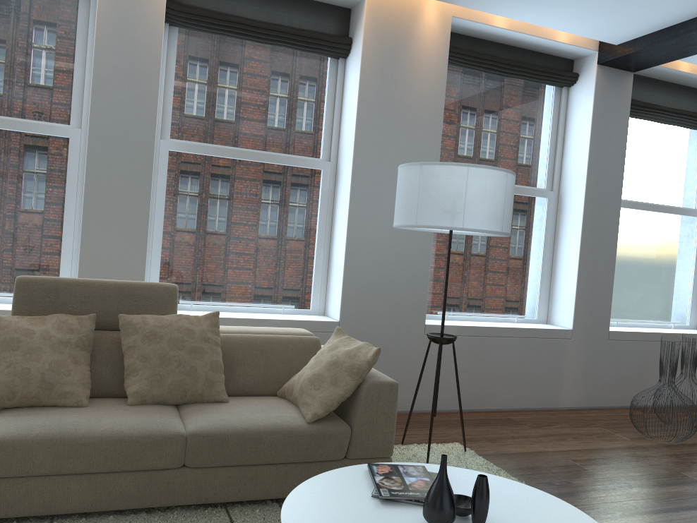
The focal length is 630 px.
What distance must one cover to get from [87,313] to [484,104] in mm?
3590

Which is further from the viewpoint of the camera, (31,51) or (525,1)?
(525,1)

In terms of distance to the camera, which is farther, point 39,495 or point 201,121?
point 201,121

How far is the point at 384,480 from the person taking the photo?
2181 mm

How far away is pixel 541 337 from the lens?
514 cm

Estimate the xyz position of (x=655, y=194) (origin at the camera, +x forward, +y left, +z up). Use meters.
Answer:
(5.98, -2.94, 0.64)

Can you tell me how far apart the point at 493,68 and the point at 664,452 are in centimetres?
315

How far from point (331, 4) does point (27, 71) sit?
7.03ft

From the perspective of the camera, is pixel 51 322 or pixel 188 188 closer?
pixel 51 322

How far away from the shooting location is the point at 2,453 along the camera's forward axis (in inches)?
96.1

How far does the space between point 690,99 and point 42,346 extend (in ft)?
19.4

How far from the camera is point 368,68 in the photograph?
447 cm

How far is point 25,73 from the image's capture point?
4026mm

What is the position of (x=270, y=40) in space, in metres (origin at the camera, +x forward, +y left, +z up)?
(4.47, 0.56, 1.58)

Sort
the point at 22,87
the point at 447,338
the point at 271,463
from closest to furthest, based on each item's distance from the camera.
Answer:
the point at 271,463 < the point at 447,338 < the point at 22,87

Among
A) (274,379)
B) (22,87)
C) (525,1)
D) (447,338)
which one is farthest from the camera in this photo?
(525,1)

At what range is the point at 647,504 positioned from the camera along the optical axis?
130 inches

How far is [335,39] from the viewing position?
180 inches

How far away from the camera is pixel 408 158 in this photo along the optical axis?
4620 millimetres

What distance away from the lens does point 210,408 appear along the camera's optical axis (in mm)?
3019

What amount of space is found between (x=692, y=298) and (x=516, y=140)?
2.53 m

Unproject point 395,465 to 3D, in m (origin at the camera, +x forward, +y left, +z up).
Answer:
(2.34, -0.17, -0.76)

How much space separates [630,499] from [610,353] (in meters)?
2.25
